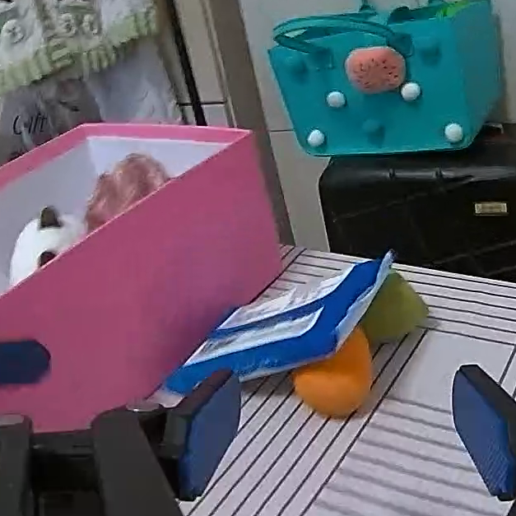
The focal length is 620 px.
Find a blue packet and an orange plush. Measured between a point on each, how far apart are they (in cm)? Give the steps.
Blue packet: at (297, 323), depth ≈ 30.9 cm
Orange plush: at (338, 381), depth ≈ 29.8 cm
Gap in the image plane ≈ 3.4 cm
Depth gap = 30.9 − 29.8 = 1.1 cm
Straight-line distance = √(gap in the image plane² + depth gap²) = √(3.4² + 1.1²) = 3.6 cm
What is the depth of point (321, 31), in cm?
91.1
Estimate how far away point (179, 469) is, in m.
0.097
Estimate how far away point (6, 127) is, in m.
1.534
